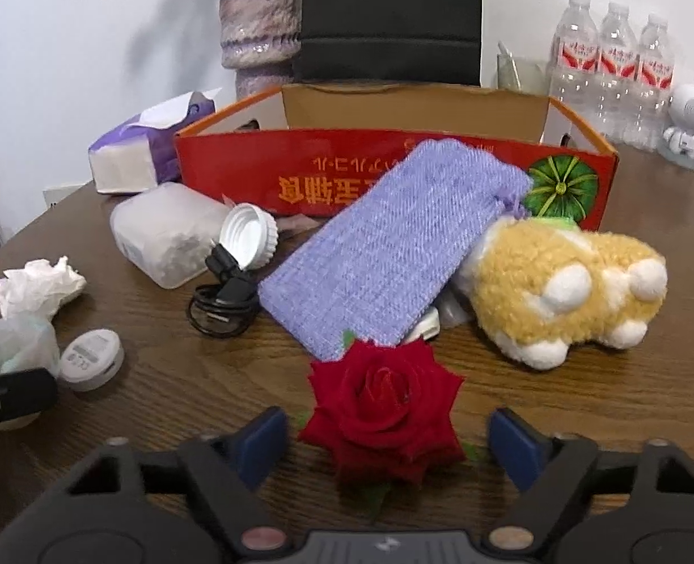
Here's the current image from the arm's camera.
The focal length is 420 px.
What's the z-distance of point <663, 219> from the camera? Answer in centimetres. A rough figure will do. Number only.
31
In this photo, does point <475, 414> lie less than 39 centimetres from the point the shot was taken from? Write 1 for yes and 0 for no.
1
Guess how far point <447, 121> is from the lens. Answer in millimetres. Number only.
457
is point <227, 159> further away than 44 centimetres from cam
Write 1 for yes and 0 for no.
0
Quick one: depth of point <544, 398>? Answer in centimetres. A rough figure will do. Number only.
17
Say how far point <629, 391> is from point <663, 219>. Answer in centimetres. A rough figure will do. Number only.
25
